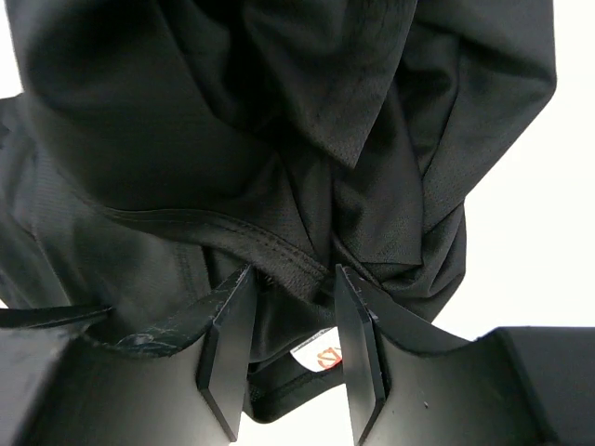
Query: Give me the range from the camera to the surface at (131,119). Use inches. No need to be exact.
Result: 4 inches
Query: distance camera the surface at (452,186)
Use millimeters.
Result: 142 millimeters
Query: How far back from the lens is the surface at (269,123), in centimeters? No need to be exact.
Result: 14 centimeters
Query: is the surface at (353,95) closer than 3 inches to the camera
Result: no
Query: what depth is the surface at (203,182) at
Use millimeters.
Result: 132 millimeters
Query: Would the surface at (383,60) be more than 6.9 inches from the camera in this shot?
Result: no
